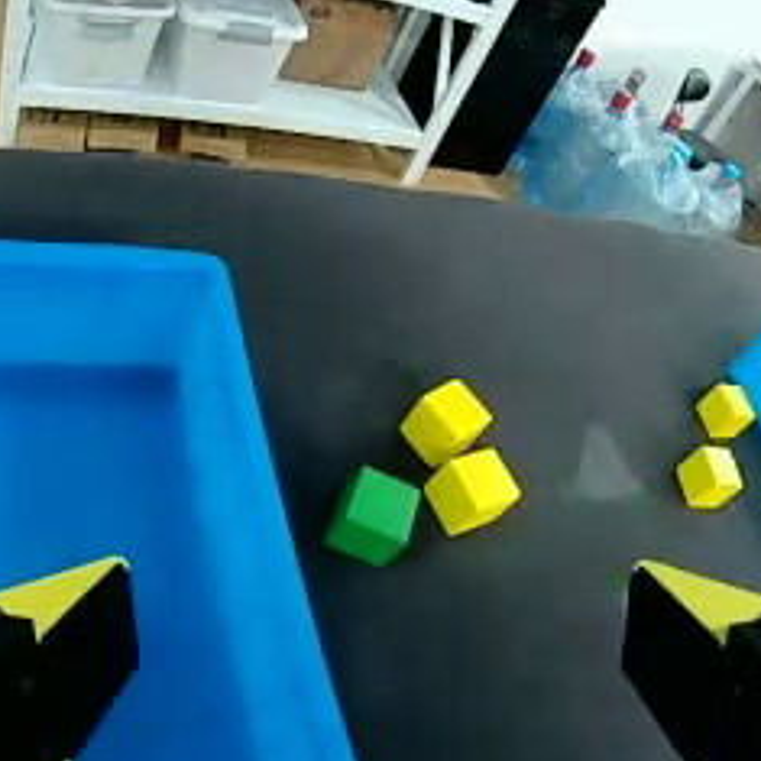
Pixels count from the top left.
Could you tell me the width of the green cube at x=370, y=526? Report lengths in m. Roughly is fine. About 0.03 m, judging by the image.
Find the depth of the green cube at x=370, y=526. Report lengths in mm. Maybe 285 mm.
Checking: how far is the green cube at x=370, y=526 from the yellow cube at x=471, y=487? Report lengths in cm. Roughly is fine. Somewhere around 6 cm.
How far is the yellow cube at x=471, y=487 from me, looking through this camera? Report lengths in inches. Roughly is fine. Estimated at 13 in.
